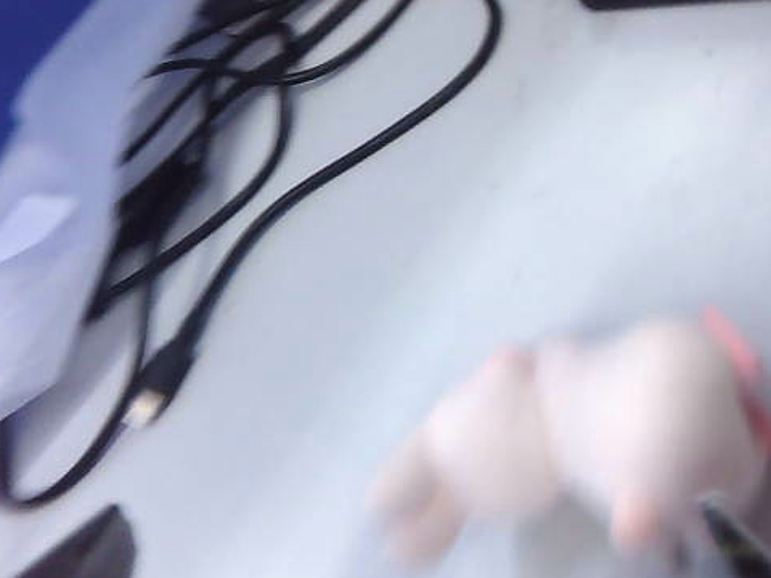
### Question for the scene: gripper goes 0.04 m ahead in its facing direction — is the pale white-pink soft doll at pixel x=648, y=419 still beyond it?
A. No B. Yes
A

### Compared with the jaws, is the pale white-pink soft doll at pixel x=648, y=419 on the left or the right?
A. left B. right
B

